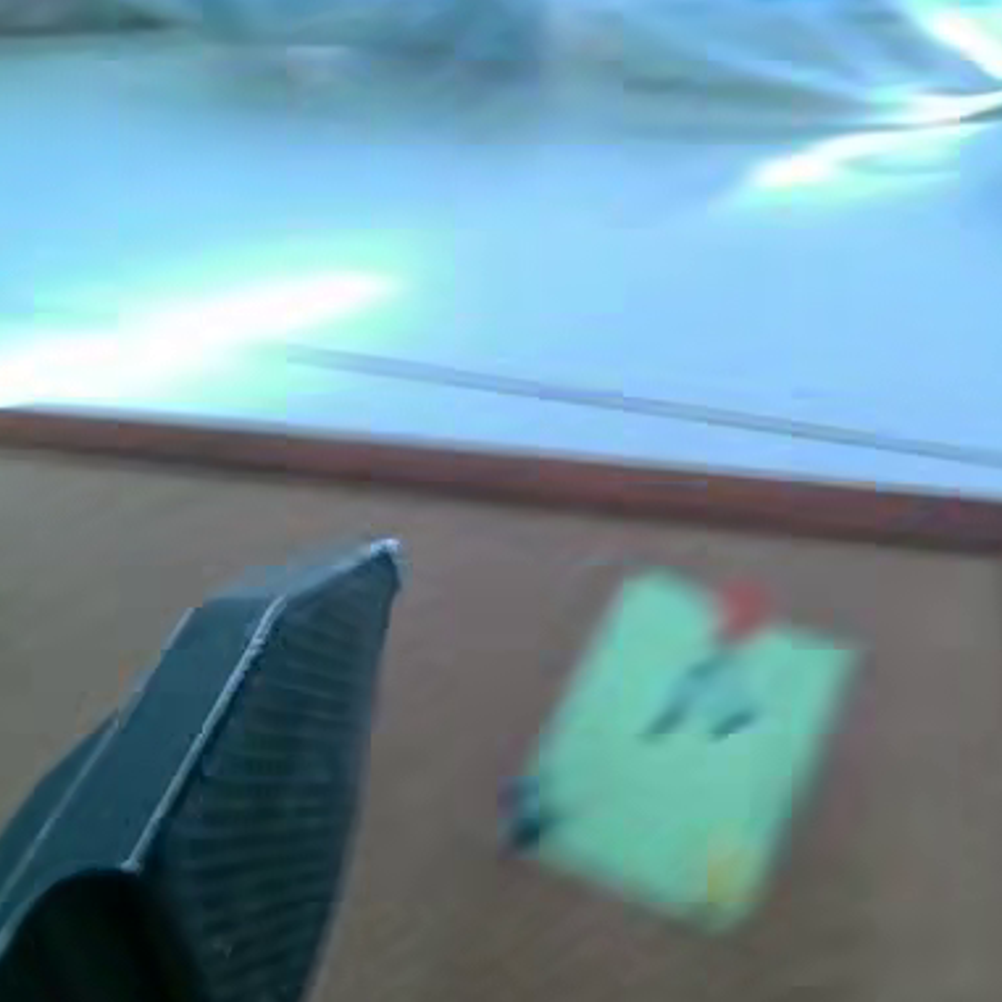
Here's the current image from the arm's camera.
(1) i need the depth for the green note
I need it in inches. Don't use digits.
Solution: Nine inches
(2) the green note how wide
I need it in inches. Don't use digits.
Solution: Two inches
